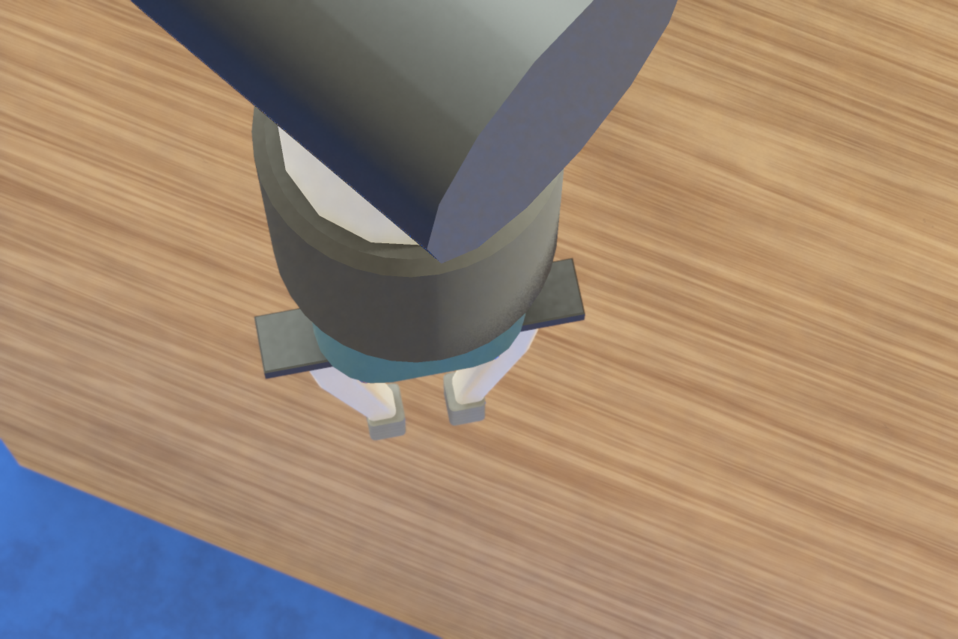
Is the spot at pixel x=744, y=431 nearer to the point the photo was taken from than the spot at pixel x=625, y=72? (yes/no)
No.

Where along the depth axis is the spot at pixel x=539, y=172, counting from the camera?
50.8 cm.

Which is the closer of the two, the spot at pixel x=458, y=124 or the spot at pixel x=289, y=278?
The spot at pixel x=458, y=124.

If I'm looking through this camera, how far away is the spot at pixel x=456, y=237?
49.0 cm.

What depth would a depth sensor at the camera report for the spot at pixel x=333, y=35?
46.2 cm.

What is the distance between the spot at pixel x=456, y=237 and the spot at pixel x=625, y=72, measured point to point?
5.1 cm.

If you stretched a string from the spot at pixel x=458, y=124 straight to the spot at pixel x=539, y=172, how long would it be?
5.6 cm.

